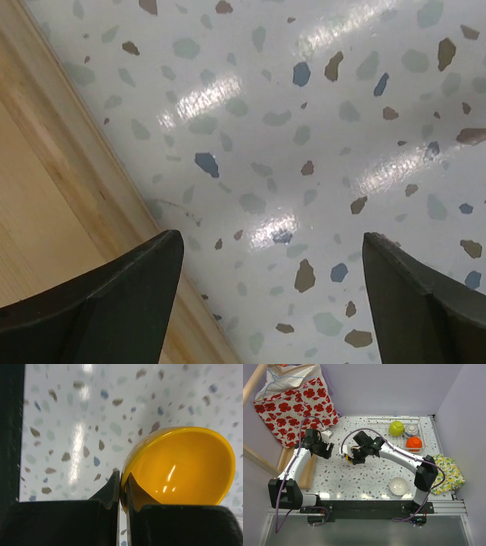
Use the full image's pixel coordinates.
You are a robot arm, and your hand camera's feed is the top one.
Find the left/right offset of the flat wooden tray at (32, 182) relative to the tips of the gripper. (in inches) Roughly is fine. 7 inches left
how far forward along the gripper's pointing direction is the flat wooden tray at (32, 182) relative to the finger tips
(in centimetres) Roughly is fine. 9 centimetres
